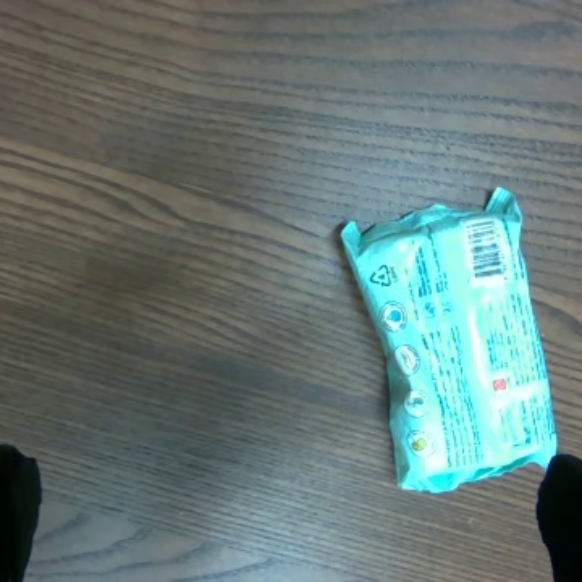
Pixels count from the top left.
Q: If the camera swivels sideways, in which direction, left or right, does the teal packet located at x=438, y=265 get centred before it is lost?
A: right
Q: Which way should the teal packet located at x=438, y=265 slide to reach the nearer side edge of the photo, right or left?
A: right
